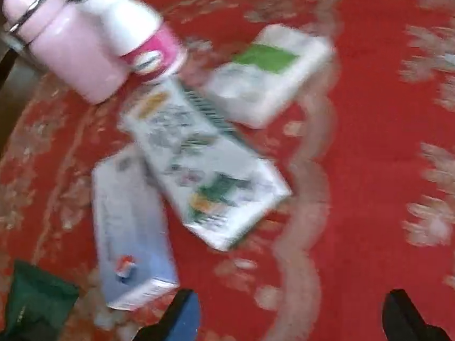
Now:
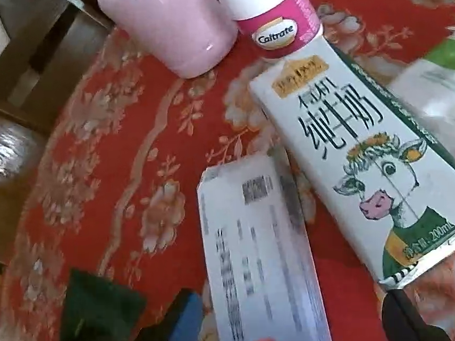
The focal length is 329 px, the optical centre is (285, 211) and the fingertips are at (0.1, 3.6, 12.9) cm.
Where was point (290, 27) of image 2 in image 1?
[155, 56]
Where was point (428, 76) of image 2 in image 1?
[228, 72]
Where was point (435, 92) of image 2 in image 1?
[232, 81]
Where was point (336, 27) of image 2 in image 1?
[195, 51]
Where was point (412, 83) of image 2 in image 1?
[219, 79]
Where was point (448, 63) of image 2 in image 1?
[245, 60]
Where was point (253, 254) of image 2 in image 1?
[121, 206]
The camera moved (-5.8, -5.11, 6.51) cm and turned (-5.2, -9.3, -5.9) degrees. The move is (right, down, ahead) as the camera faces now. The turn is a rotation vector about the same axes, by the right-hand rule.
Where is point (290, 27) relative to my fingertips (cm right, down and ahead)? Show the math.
In image 1: (155, 56)
Lens distortion: too large to triangulate
Estimated depth ≈ 17.4 cm
Right of the camera ≈ 0.3 cm
Down from the camera ≈ -11.0 cm
Offset = (right, down, depth) − fingertips = (0.3, -11.0, 17.4) − (0.1, 3.6, 12.9) = (0.2, -14.6, 4.5) cm
Between the fingers? no
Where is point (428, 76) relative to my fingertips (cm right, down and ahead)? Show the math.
In image 1: (228, 72)
Lens distortion: too large to triangulate
Estimated depth ≈ 12.9 cm
Right of the camera ≈ 6.4 cm
Down from the camera ≈ -6.1 cm
Offset = (right, down, depth) − fingertips = (6.4, -6.1, 12.9) − (0.1, 3.6, 12.9) = (6.3, -9.7, 0.0) cm
Between the fingers? no
